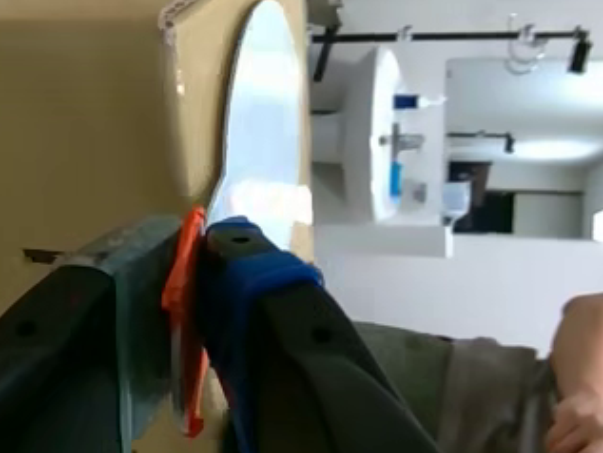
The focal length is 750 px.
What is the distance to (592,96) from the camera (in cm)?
262.3

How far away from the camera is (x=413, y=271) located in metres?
2.48

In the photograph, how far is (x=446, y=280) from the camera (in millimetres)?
2462

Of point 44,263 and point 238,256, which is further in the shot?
point 44,263

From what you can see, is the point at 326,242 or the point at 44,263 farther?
the point at 326,242

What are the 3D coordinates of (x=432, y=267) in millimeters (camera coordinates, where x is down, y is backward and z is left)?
(134, -2470, -427)

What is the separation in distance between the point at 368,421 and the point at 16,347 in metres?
0.04

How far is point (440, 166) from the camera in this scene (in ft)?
8.31

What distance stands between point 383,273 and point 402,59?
74.2cm

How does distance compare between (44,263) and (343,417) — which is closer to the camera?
(343,417)

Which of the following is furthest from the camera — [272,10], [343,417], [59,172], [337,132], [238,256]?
[337,132]

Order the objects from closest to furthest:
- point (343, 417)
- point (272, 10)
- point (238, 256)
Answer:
1. point (343, 417)
2. point (238, 256)
3. point (272, 10)

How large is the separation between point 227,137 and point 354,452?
0.07m

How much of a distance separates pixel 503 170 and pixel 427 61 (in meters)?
0.54

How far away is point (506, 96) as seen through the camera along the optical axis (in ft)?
8.98

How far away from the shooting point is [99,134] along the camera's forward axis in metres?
0.12

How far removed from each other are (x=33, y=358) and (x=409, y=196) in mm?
2508

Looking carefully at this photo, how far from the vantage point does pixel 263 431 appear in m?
0.10

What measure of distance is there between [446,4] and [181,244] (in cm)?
256.5

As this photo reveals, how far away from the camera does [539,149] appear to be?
9.467 ft

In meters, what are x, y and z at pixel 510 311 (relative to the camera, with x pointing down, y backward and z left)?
(0.272, -2.426, -0.669)

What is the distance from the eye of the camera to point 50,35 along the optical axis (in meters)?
0.11

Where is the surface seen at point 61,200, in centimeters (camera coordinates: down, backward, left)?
(-0.4, -12.5, 4.1)
